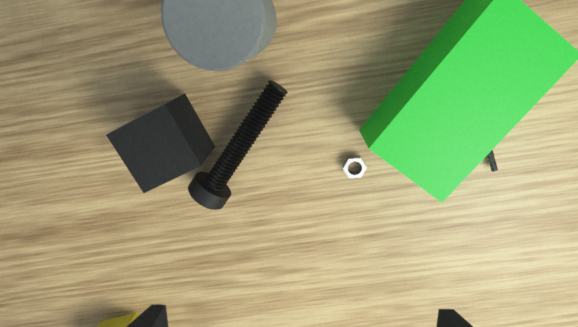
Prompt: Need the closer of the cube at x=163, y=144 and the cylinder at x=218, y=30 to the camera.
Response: Should be the cylinder.

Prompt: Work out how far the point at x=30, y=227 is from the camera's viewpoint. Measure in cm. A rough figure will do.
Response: I'd say 21 centimeters.

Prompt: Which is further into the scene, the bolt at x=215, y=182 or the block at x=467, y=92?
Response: The bolt sits farther back.

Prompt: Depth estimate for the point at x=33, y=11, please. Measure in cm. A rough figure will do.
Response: Roughly 18 centimeters.

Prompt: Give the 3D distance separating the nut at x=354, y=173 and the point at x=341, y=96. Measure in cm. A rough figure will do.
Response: About 4 centimeters.

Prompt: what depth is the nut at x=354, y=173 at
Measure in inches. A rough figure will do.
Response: It's about 8 inches away.

